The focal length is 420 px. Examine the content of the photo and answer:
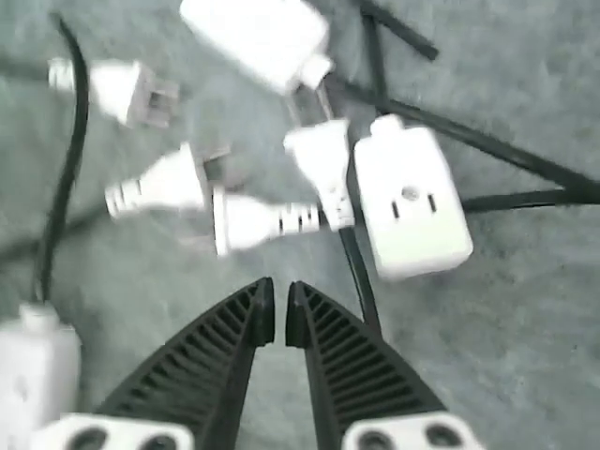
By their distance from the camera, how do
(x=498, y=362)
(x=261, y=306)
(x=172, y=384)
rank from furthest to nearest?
(x=498, y=362)
(x=261, y=306)
(x=172, y=384)

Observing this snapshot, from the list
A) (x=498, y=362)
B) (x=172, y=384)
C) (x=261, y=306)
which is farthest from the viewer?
(x=498, y=362)

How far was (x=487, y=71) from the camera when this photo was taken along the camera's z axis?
0.164 meters

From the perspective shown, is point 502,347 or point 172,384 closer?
point 172,384

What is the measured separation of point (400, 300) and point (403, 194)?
0.044 meters

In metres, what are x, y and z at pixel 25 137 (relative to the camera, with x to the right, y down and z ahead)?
(-0.118, -0.037, 0.176)

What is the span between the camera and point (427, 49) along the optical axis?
16.5cm

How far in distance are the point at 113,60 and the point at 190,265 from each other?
0.091 meters

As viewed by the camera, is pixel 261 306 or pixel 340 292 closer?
pixel 261 306

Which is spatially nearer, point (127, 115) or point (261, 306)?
point (261, 306)

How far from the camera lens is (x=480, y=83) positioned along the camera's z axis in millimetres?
164

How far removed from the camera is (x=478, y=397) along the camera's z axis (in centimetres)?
15.8

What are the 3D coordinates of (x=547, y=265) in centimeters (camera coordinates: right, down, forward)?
(8.9, 1.5, 15.8)

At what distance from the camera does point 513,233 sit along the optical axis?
160mm

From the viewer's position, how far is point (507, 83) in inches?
6.42

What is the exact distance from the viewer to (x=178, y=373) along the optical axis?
0.291 ft

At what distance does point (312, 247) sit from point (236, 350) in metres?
0.072

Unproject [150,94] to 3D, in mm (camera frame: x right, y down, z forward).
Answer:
(-65, -54, 173)

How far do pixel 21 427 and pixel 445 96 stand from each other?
0.648ft

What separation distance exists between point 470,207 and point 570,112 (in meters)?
0.053

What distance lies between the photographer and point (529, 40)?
163 millimetres

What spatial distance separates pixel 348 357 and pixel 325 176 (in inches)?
2.98

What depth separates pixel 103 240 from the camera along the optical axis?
0.171 metres
